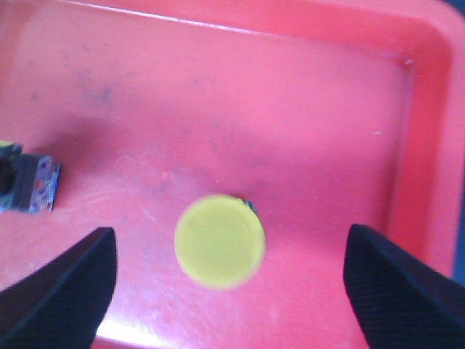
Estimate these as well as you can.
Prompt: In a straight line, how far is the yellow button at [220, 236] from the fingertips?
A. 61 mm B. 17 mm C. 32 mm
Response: C. 32 mm

